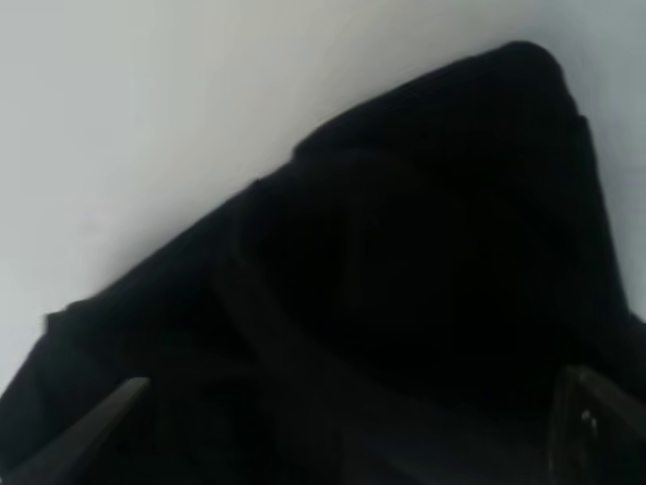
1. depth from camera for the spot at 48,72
Approximately 0.222 m
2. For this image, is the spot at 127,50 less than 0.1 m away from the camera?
No
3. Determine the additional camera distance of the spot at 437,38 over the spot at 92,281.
Approximately 0.035 m
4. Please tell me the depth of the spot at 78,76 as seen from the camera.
Approximately 0.225 m
